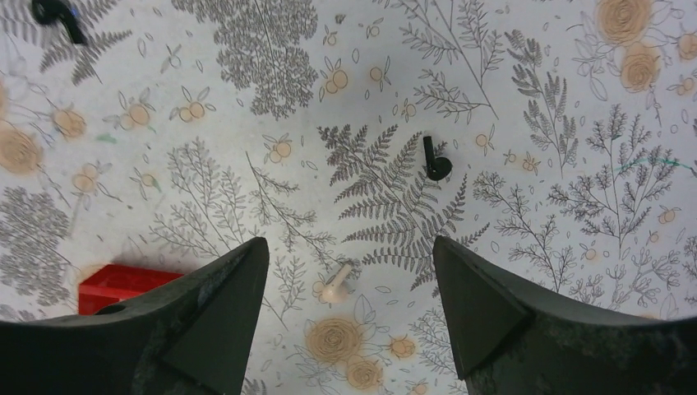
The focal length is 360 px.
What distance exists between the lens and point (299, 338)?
277mm

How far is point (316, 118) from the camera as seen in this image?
0.240 metres

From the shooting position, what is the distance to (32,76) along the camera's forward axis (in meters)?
0.218

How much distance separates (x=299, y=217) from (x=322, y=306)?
7.3 cm

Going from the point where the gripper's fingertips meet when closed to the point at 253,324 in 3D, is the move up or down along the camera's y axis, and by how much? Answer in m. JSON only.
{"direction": "down", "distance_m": 0.027}

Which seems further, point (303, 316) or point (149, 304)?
point (303, 316)

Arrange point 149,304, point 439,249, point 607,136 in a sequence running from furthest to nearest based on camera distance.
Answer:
point 607,136
point 439,249
point 149,304

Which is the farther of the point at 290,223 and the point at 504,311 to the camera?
the point at 290,223

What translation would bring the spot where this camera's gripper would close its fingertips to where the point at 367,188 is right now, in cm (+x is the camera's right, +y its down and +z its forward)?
(1.2, -2.8, 10.5)

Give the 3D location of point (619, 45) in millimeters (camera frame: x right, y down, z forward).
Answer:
(187, -109, 246)

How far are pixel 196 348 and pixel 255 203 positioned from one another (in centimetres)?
17.2

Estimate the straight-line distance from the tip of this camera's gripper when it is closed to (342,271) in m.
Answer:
0.115

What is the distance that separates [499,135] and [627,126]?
0.100m

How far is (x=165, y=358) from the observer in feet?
0.227

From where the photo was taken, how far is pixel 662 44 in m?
0.249

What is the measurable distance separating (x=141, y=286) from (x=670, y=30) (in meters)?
0.401

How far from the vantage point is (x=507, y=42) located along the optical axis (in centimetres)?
23.9

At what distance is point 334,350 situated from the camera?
282 millimetres

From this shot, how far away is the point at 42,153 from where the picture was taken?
22.9 centimetres

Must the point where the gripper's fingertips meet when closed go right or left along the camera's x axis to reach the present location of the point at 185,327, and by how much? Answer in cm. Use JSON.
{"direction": "left", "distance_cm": 3.6}

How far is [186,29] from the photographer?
8.65 inches

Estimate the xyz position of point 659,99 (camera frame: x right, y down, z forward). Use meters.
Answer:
(0.226, -0.075, 0.258)

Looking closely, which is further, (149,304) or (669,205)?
(669,205)

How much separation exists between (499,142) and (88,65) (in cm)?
27.6

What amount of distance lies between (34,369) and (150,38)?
0.229m

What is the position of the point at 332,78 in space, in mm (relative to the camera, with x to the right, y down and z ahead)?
(-13, -81, 234)

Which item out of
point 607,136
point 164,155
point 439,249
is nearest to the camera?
point 439,249
